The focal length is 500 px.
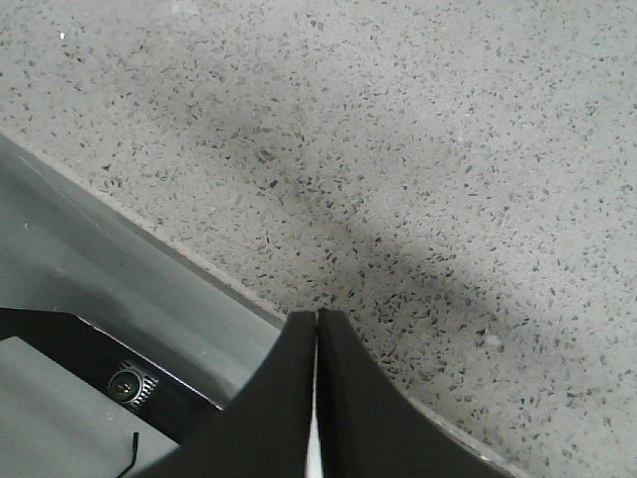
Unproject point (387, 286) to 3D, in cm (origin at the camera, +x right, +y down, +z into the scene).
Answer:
(2.7, 1.8, 19.1)

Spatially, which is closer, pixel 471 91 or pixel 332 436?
pixel 332 436

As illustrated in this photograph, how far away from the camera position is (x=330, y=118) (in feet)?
0.695

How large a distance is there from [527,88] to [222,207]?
14.6cm

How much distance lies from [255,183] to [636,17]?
204 millimetres

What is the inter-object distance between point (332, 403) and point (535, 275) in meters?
0.148

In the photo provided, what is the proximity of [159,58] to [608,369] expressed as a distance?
219 millimetres

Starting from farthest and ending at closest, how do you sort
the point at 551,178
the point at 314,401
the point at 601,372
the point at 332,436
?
the point at 551,178
the point at 601,372
the point at 314,401
the point at 332,436

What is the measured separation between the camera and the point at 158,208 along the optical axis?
194 mm

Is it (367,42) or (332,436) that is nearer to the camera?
(332,436)

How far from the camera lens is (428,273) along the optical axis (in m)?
0.194

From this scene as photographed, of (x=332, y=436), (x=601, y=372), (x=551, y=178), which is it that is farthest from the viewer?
(x=551, y=178)

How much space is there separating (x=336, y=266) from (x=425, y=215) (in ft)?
0.139

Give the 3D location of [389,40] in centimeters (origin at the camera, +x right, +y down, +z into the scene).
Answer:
(3.3, -9.0, 22.7)

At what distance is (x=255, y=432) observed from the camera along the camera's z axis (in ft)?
0.223

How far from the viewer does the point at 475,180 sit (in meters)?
0.208

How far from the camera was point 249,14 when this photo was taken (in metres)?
0.224

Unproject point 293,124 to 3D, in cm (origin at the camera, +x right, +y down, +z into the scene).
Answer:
(-1.0, -4.8, 21.0)

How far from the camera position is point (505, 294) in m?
0.194

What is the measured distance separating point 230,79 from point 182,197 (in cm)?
5.8

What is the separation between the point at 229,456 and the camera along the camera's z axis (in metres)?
0.062

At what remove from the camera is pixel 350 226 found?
197 mm

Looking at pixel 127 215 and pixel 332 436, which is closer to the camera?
pixel 332 436
